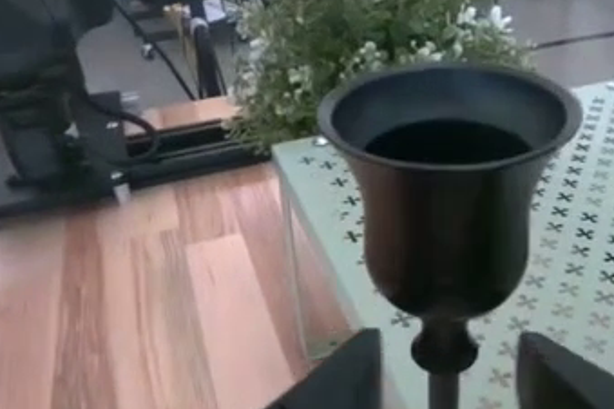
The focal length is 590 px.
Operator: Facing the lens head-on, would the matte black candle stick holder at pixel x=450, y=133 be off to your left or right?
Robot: left
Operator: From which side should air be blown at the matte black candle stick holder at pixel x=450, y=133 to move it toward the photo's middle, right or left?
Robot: right
